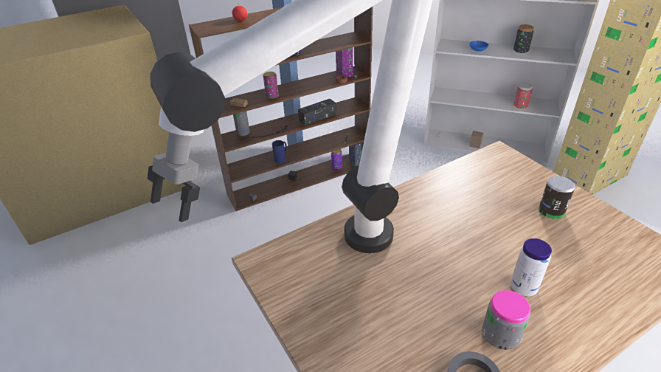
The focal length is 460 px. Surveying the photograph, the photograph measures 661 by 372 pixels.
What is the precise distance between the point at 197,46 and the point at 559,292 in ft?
5.570

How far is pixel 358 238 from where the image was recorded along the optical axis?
4.164ft

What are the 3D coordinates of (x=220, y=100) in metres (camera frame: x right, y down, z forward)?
(-0.196, -0.154, 0.820)

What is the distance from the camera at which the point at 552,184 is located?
1307 mm

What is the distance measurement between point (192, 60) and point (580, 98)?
2169 millimetres

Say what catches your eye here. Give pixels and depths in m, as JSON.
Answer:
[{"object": "can", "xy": [556, 197], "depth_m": 1.302}, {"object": "jar", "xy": [530, 266], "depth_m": 1.073}]

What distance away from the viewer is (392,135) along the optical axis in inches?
42.79

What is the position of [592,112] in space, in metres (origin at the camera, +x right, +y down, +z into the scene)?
(1.323, -0.371, 2.320)

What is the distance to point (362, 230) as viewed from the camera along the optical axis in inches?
49.57

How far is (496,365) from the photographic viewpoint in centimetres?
97.3

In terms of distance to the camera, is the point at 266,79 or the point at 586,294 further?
the point at 266,79

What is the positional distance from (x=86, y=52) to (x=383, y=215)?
1.643 meters

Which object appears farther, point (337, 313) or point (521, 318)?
point (337, 313)

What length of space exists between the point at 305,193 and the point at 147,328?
1.094m

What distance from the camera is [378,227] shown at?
4.121ft

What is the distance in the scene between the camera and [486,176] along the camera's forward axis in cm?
152.6

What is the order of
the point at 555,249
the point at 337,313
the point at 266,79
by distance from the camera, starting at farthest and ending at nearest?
the point at 266,79, the point at 555,249, the point at 337,313

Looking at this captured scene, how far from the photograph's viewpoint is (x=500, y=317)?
0.974m
